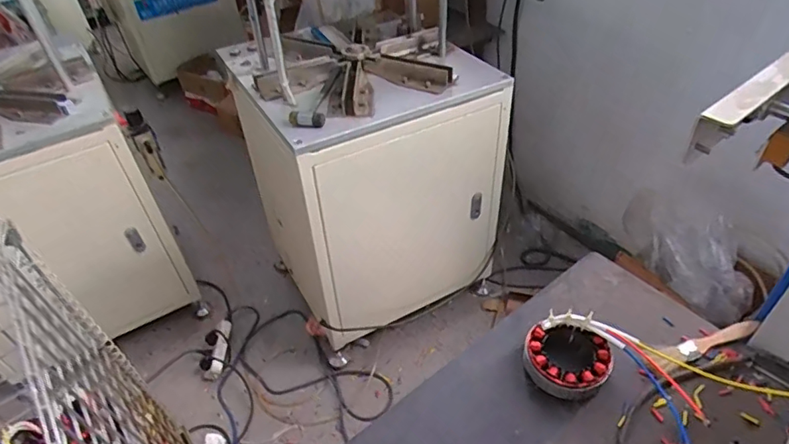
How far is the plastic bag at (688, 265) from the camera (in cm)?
123.7
